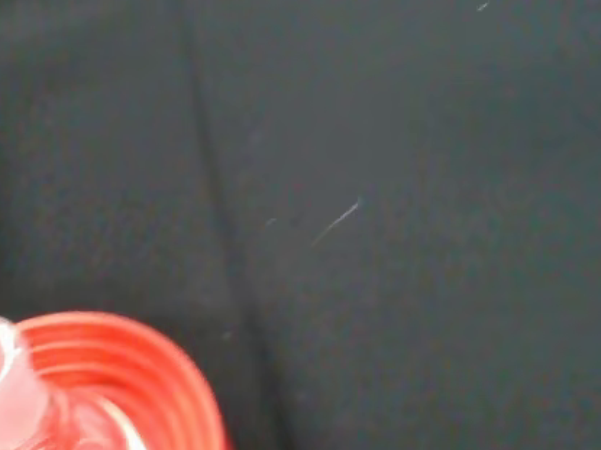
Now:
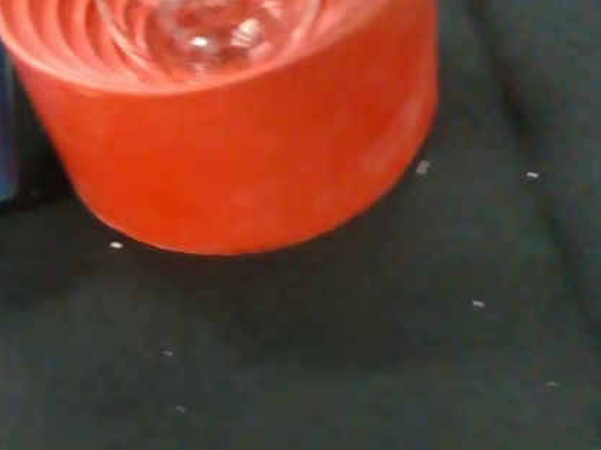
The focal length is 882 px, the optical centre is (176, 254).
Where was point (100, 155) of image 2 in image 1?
out of view
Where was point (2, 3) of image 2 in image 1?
out of view
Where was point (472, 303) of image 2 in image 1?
out of view
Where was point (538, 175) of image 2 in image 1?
out of view
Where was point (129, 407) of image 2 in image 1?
out of view
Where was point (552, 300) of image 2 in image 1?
out of view
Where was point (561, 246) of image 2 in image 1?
out of view
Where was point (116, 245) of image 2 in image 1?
out of view
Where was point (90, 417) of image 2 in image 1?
out of view
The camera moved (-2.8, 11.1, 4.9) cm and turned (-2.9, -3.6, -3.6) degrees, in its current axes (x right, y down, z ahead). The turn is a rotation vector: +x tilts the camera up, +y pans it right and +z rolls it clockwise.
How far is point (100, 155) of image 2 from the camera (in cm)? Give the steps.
In image 1: out of view, so can't triangulate
Depth ≈ 18.5 cm
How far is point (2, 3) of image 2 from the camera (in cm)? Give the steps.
In image 1: out of view, so can't triangulate
Depth ≈ 19.2 cm
